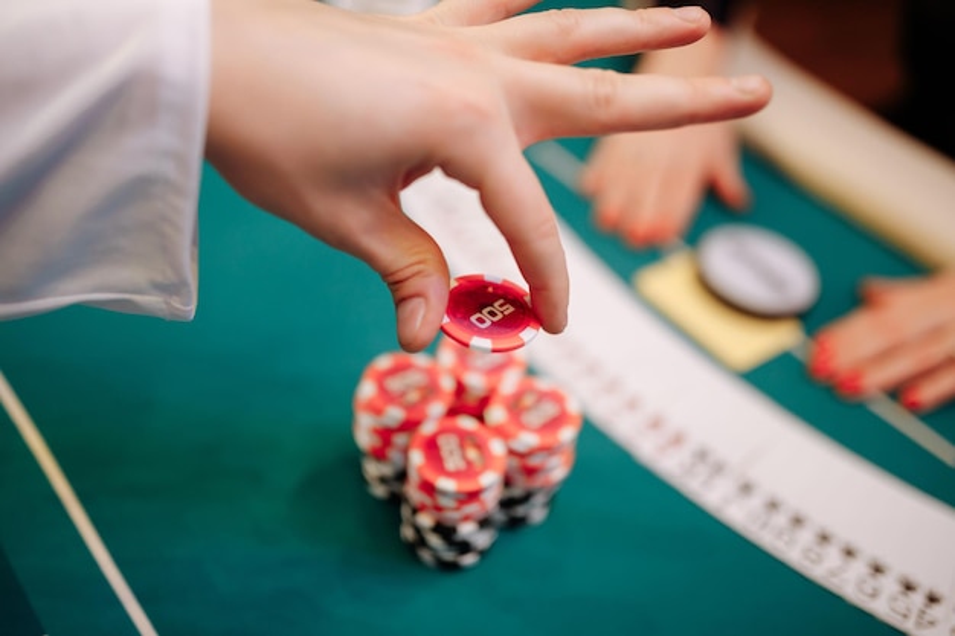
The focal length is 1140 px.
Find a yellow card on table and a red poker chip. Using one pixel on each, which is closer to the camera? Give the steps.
Yellow card on table: pixel (713, 314), depth ≈ 58.8 cm
Red poker chip: pixel (456, 456), depth ≈ 45.4 cm
Compare the depths: 45.4 < 58.8
Answer: red poker chip
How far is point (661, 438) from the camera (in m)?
0.530
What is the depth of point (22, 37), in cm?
35.6
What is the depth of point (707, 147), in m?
0.667
